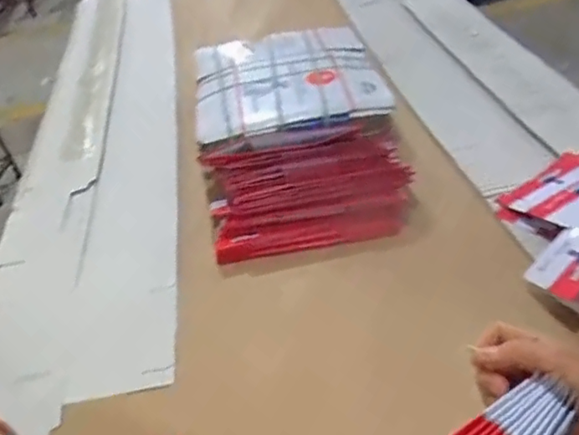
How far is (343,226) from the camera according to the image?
1046 millimetres

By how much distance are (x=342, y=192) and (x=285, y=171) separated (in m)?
0.12

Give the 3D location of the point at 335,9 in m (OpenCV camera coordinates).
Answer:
(0.154, -0.688, 1.874)

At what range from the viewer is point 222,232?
3.492 feet

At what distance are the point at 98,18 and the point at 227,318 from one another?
1.42 m

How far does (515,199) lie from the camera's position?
101.8cm

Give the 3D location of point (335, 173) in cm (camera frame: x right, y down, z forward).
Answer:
(8.9, -8.4, 108.3)

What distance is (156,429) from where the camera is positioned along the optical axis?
85.0 cm

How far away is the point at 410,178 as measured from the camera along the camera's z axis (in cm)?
108.5

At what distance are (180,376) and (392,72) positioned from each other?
51.62 inches

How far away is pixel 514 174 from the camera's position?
1436 millimetres

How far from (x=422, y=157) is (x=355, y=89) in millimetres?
233

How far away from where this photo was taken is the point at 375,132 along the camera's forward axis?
1179 millimetres

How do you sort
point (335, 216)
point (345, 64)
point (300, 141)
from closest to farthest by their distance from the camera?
point (335, 216), point (300, 141), point (345, 64)

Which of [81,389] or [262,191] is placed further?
[262,191]

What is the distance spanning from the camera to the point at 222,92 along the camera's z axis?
135.2 centimetres

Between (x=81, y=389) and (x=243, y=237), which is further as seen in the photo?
(x=243, y=237)

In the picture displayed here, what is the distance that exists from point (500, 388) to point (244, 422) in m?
0.51

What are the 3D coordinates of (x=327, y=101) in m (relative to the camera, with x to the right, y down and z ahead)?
(0.086, -0.261, 1.276)

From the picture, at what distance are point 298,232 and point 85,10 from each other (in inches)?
55.28

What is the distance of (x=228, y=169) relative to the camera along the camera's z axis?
110.0 centimetres

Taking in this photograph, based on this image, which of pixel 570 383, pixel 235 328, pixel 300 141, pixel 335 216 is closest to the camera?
pixel 570 383

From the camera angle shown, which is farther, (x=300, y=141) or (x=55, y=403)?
(x=300, y=141)
